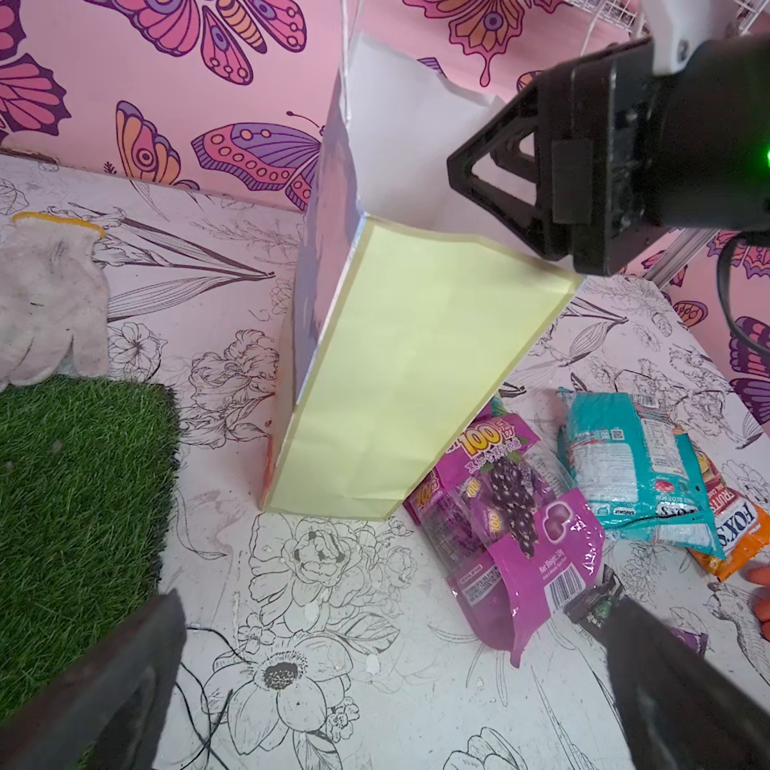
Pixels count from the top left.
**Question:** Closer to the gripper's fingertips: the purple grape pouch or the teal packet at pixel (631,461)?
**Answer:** The purple grape pouch

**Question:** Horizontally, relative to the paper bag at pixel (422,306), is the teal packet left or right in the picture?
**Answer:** Right

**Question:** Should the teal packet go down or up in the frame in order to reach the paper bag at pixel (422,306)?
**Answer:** Up

